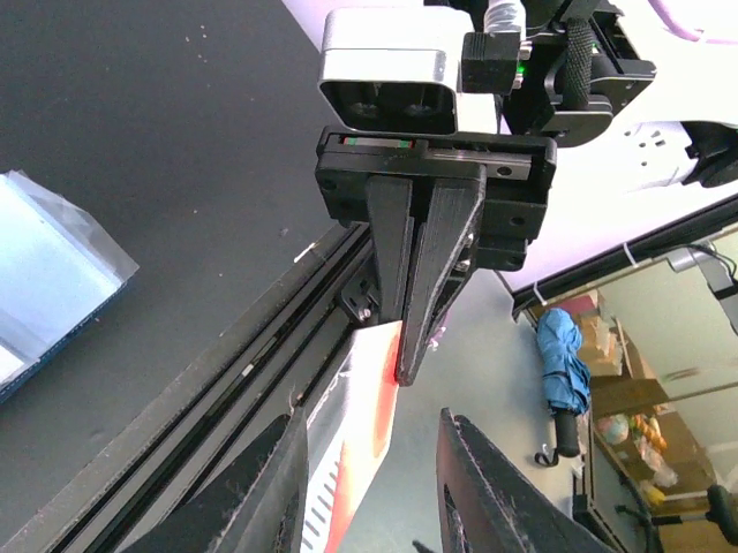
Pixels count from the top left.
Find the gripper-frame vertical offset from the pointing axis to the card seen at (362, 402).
2.5 cm down

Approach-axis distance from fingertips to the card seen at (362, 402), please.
4.0 cm

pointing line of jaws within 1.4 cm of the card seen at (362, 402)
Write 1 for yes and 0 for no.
0

